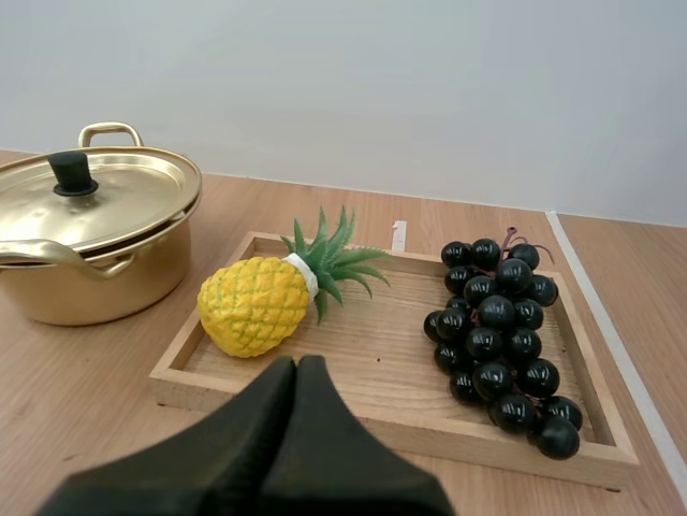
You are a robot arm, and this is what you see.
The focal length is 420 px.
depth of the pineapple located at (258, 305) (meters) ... 0.23
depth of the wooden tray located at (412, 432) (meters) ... 0.22
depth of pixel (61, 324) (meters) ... 0.29
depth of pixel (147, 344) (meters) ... 0.28
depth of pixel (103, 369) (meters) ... 0.27
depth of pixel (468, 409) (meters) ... 0.24
